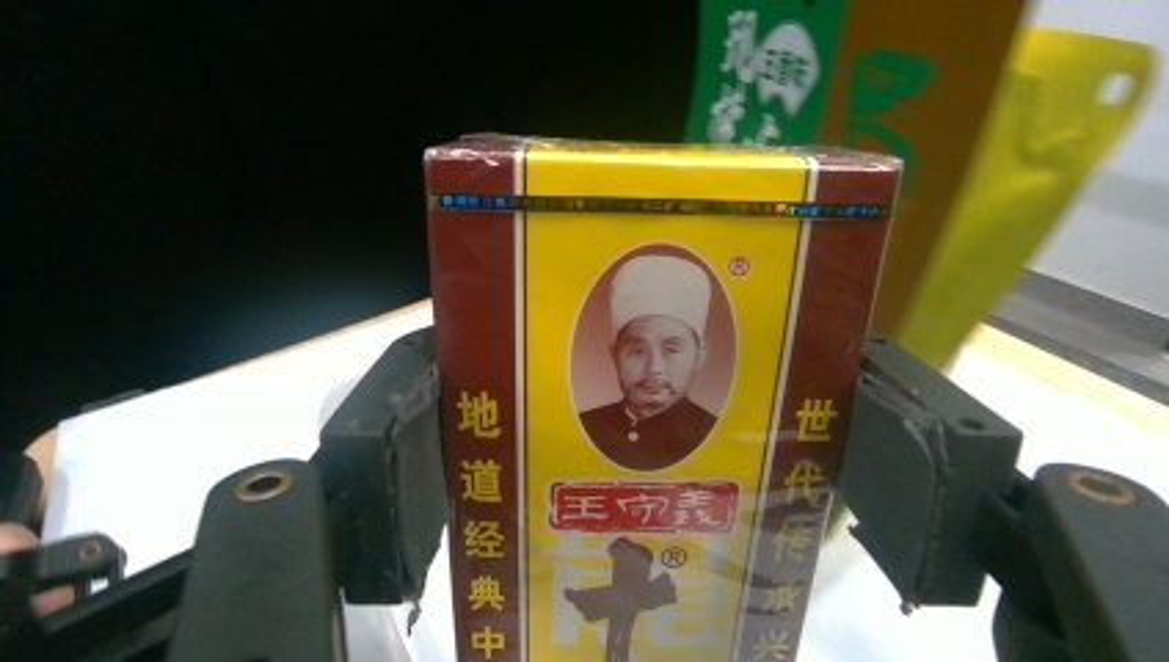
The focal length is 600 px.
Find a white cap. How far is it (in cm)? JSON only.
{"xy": [660, 282], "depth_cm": 7.7}
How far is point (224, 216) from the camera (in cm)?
97.8
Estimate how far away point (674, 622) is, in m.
0.094
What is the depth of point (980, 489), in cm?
6.7
